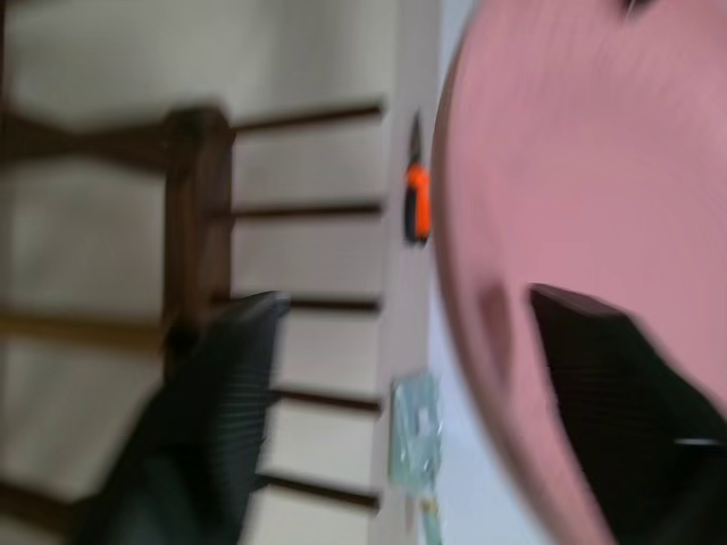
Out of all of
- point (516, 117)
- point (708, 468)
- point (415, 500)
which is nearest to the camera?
point (708, 468)

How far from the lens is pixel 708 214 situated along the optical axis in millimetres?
172

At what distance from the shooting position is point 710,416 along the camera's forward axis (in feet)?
0.206

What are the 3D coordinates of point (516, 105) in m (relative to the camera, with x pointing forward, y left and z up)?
(0.127, -0.045, 0.048)

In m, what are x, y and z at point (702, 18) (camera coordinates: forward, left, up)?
(0.160, -0.124, 0.091)

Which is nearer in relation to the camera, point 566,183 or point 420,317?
point 566,183

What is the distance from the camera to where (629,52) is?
0.155 metres

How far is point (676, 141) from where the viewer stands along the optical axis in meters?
0.172

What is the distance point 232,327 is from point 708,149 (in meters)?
0.195

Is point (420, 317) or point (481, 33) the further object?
point (420, 317)

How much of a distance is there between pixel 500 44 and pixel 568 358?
0.083 meters

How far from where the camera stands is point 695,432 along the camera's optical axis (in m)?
0.061

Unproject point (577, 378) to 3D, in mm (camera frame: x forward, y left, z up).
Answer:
(80, -40, -19)

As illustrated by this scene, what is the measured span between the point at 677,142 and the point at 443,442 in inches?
21.58

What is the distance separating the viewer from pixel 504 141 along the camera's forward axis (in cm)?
12.3

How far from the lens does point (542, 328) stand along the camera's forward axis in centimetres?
9.1

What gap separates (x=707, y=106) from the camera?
0.171m

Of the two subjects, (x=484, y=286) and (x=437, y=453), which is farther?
(x=437, y=453)

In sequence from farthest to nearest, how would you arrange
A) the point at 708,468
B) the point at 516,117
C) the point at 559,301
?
the point at 516,117 → the point at 559,301 → the point at 708,468

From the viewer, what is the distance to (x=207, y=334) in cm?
7.6

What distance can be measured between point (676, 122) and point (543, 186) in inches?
3.23

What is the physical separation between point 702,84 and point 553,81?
75 mm

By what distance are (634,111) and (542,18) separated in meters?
0.058
